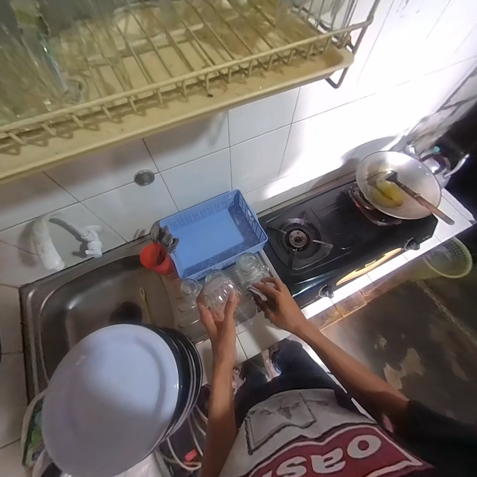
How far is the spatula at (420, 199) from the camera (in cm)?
80.2
